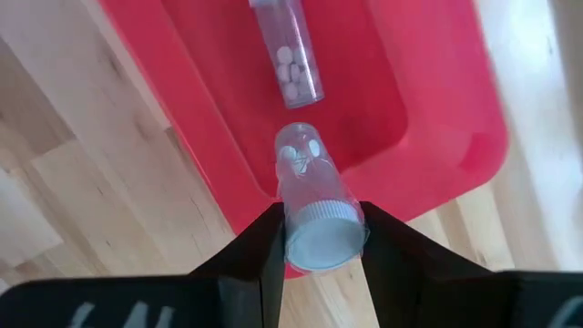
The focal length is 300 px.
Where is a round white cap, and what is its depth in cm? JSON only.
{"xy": [326, 231], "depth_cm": 8.8}
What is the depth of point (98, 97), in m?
0.162
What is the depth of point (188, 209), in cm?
18.3
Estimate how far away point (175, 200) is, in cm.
18.1
